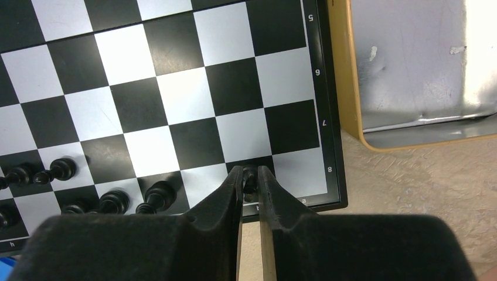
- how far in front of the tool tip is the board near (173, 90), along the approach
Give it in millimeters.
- 45mm.
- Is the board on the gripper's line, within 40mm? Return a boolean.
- False
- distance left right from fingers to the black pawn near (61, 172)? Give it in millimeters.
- 127mm left.
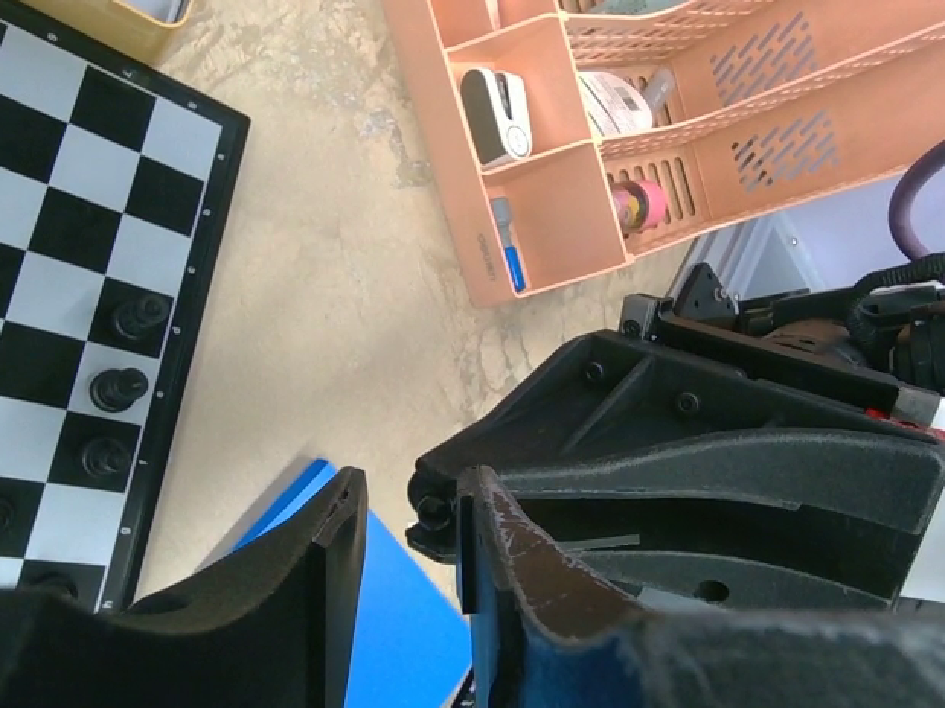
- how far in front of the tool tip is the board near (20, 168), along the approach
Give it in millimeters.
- 173mm.
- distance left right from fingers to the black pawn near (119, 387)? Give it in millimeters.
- 141mm left.
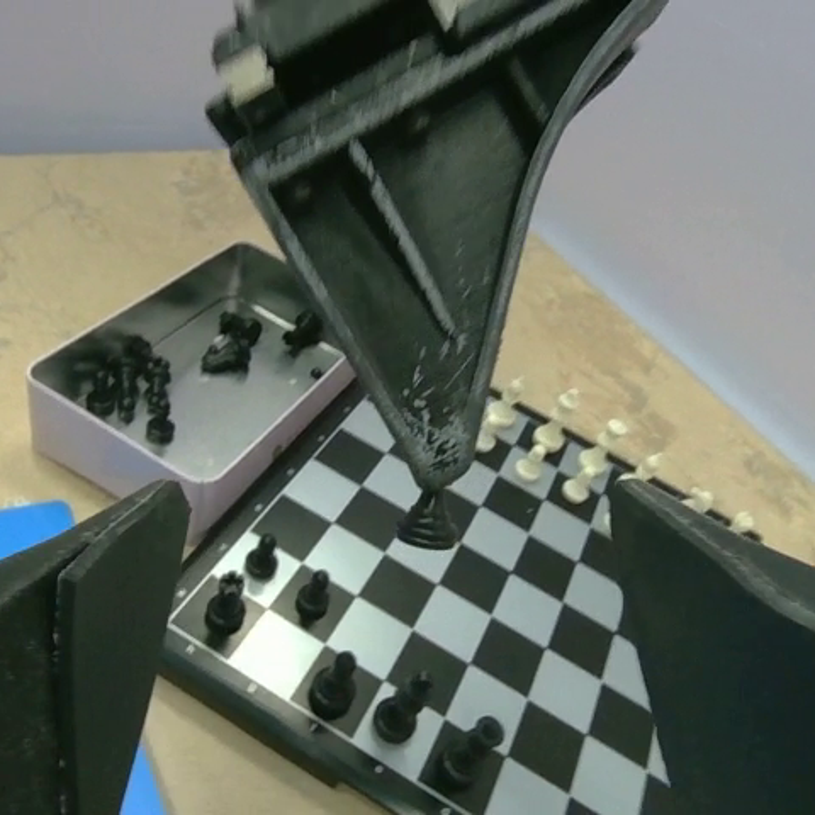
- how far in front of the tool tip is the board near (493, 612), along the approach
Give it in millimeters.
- 77mm.
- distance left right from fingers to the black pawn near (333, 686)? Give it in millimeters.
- 29mm left.
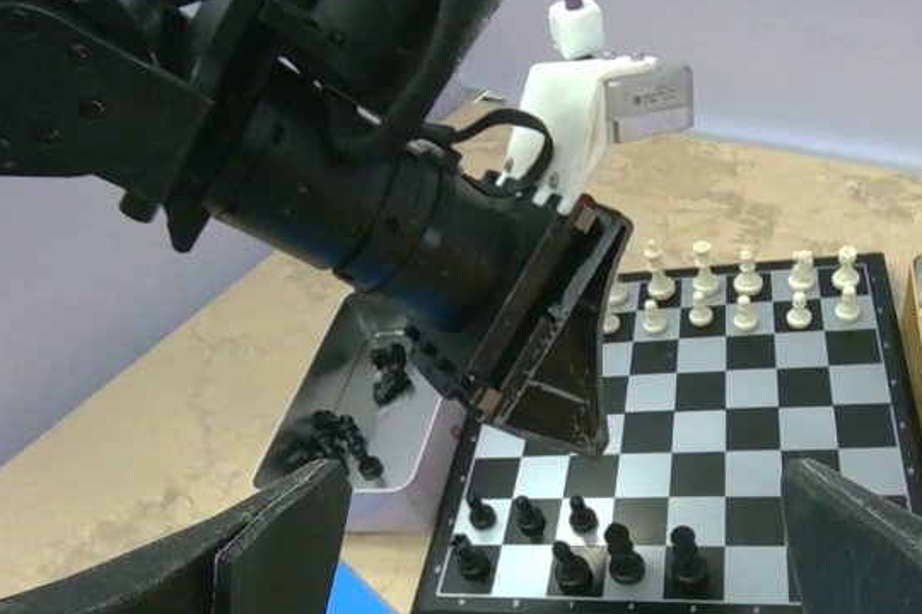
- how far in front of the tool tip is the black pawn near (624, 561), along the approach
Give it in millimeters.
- 97mm.
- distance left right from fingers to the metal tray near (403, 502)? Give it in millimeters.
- 97mm left.
